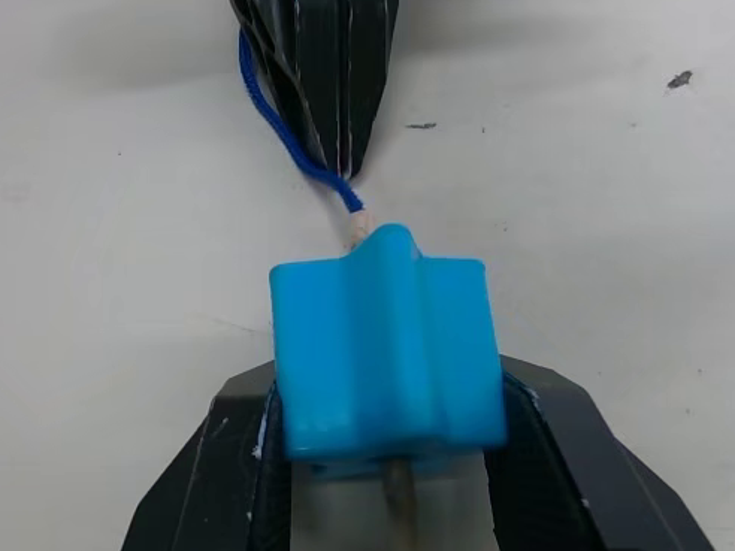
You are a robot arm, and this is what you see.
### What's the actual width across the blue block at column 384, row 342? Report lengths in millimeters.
31 mm.

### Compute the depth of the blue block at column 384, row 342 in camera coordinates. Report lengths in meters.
0.075 m.

